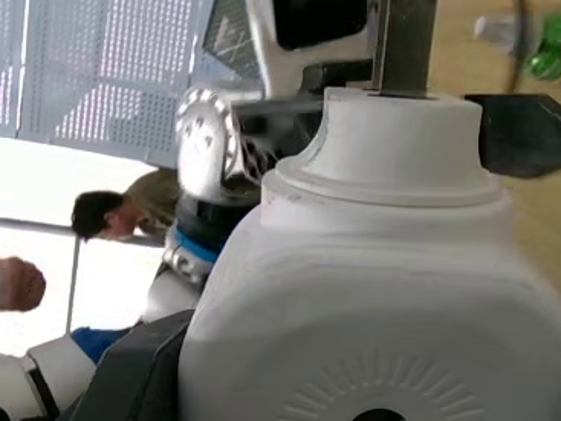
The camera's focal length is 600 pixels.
For the surface at (x=31, y=371) versus the surface at (x=453, y=276), the deeper object is the surface at (x=31, y=371).
The surface at (x=373, y=332) appears at a camera distance of 0.073 m.
Along the camera's viewing axis, the surface at (x=465, y=407) is 0.077 m out.
